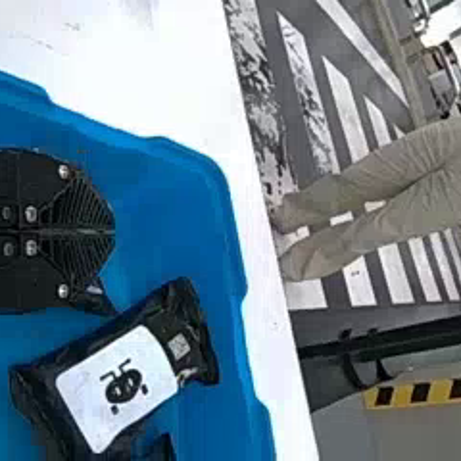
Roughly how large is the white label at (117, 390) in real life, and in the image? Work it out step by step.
True span ≈ 6.4 cm
Opposite edges: (74, 416), (166, 361)
Apparent span = √((166 − 74)² + (416 − 361)²) = 107 px
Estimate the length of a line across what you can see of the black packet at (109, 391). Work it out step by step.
True span ≈ 12.1 cm
Opposite edges: (39, 430), (208, 338)
Apparent span = √((208 − 39)² + (430 − 338)²) = 192 px
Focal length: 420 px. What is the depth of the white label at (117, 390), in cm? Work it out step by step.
Depth = focal length × true span / apparent span = 420 × 6.4 / 107 = 25.1 cm
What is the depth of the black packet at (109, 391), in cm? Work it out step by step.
Depth = focal length × true span / apparent span = 420 × 12.1 / 192 = 26.5 cm
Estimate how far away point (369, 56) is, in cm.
538.8
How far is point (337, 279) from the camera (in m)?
2.501
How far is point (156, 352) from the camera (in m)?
0.280
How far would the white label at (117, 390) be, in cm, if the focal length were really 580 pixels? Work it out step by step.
Depth = focal length × true span / apparent span = 580 × 6.4 / 107 = 34.7 cm
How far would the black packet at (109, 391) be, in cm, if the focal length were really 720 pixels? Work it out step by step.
Depth = focal length × true span / apparent span = 720 × 12.1 / 192 = 45.4 cm
